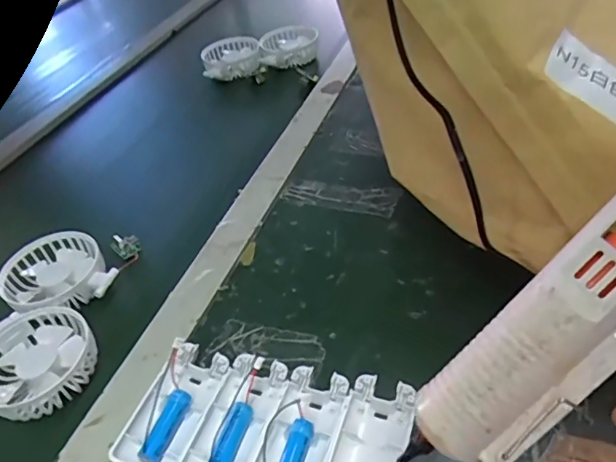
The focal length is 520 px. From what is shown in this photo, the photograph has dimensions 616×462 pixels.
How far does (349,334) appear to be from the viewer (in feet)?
1.32

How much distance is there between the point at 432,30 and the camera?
0.982 ft

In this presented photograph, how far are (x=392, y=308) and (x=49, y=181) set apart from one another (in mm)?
729

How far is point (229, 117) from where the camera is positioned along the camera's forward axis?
2.592 feet

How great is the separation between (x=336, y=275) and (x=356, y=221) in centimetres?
7.2

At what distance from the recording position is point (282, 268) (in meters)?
0.46

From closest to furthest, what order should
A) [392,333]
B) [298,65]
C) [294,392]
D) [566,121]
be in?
1. [566,121]
2. [294,392]
3. [392,333]
4. [298,65]

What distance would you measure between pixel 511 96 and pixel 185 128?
65.6 centimetres

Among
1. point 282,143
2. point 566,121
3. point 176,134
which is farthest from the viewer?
point 176,134

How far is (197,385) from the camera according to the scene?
38.3 centimetres

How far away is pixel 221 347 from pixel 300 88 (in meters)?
0.44

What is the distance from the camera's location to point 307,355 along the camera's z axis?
39.4cm

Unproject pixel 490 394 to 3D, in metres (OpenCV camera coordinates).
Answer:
(0.080, 0.072, 0.227)

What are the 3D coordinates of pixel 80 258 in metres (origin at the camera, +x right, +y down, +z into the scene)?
(-0.219, 0.026, 0.497)

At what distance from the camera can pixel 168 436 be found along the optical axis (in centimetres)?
34.3

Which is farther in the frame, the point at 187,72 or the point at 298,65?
the point at 187,72

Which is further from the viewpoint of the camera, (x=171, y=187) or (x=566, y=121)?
(x=171, y=187)

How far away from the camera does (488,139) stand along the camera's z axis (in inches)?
12.64

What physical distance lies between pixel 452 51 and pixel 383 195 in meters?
0.23

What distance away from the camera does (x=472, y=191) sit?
1.154 feet

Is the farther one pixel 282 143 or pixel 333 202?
pixel 282 143

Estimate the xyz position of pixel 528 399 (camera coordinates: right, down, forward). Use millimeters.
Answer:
(96, 73, 224)

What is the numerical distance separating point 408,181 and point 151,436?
268mm
